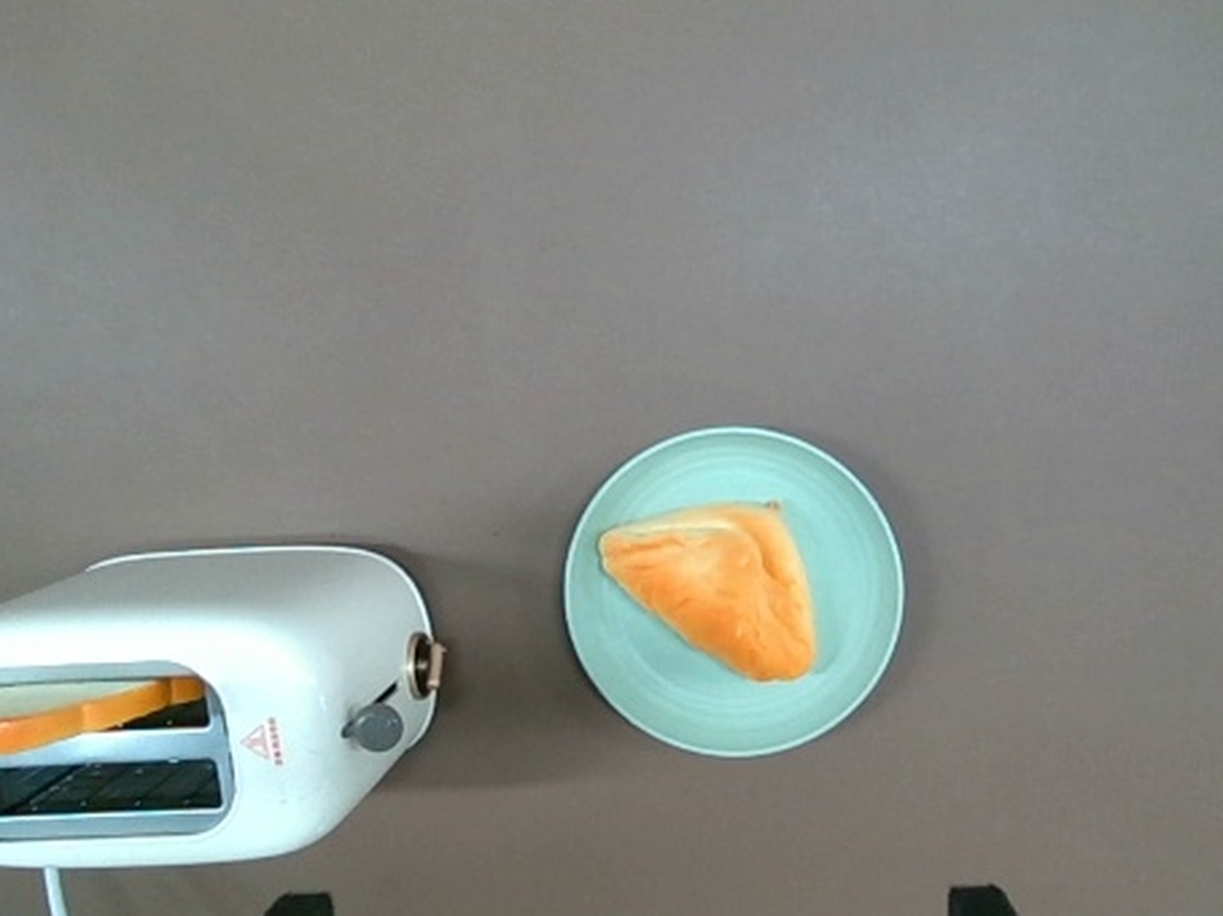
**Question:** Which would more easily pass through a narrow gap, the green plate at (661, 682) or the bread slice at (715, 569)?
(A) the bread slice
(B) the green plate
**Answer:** (A)

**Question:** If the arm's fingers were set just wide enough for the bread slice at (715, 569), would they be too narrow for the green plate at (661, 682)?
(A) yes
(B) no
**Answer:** (A)

